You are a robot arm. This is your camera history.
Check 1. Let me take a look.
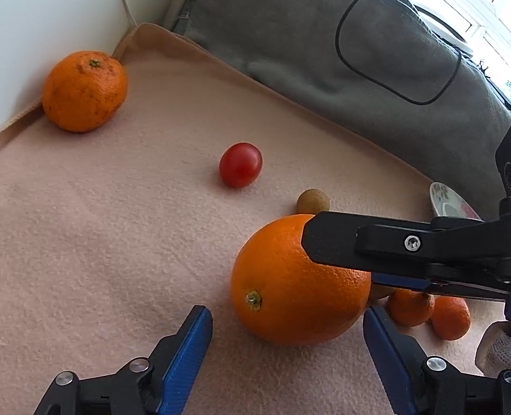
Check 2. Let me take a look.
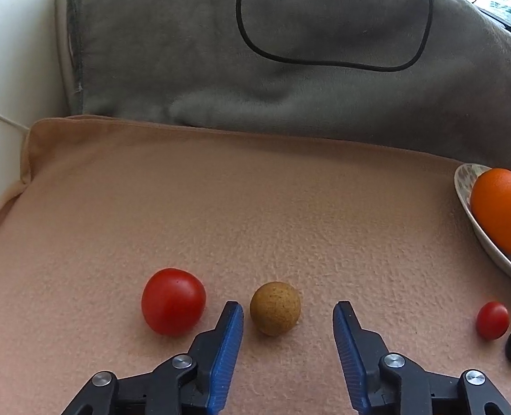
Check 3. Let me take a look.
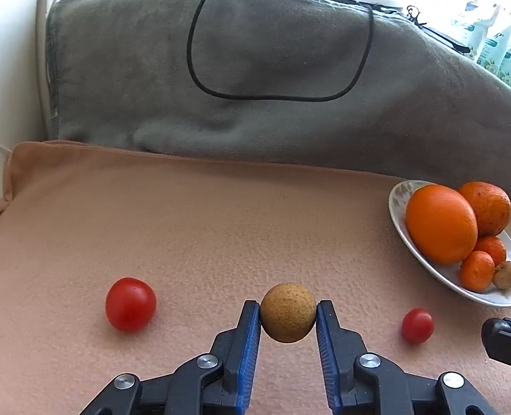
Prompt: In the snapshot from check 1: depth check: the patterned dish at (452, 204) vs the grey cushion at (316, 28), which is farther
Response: The patterned dish.

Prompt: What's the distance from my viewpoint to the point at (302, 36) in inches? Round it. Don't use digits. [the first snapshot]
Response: Eleven inches.

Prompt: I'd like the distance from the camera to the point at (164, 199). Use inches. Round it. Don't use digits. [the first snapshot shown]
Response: Seven inches.

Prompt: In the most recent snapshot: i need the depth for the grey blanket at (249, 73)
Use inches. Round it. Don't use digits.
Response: Nine inches.

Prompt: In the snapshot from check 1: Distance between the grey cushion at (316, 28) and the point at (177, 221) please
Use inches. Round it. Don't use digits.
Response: Eleven inches.

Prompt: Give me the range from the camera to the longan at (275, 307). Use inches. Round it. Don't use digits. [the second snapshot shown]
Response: Five inches.

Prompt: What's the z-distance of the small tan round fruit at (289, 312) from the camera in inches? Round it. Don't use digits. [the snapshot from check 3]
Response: Four inches.

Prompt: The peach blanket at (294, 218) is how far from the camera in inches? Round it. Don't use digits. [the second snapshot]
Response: Seven inches.

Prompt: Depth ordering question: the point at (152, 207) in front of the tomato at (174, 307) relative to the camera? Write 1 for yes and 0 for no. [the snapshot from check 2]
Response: 0

